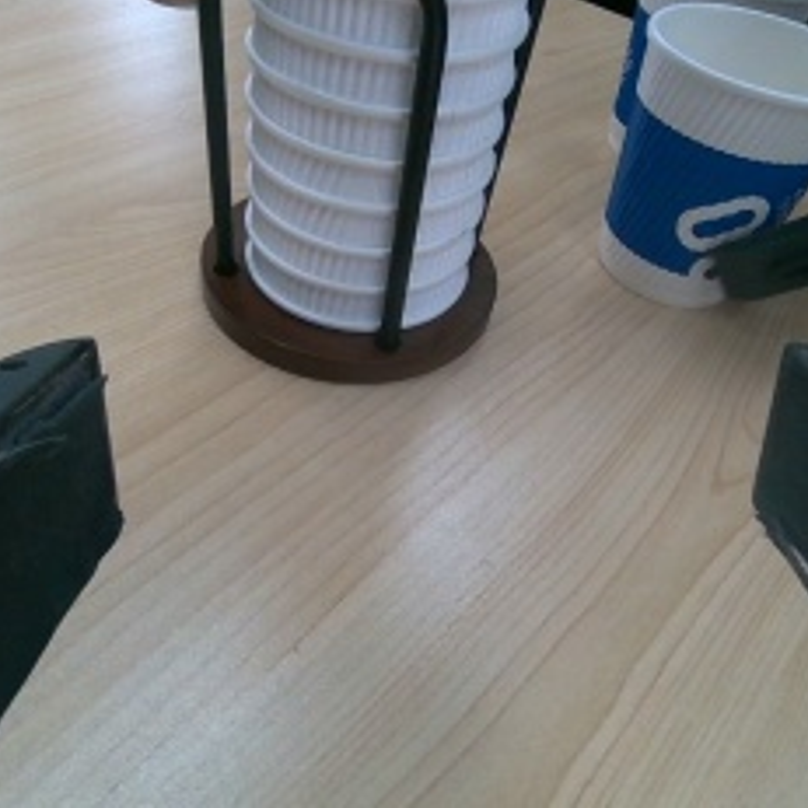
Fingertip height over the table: 0.094m
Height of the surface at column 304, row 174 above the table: 0.064m
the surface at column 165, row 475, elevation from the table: 0.000m
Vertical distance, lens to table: 0.178m
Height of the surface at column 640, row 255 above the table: 0.016m
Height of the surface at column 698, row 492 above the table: 0.000m
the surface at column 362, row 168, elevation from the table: 0.071m
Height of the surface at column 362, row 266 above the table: 0.038m
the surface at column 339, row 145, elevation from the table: 0.076m
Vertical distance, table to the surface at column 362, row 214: 0.057m
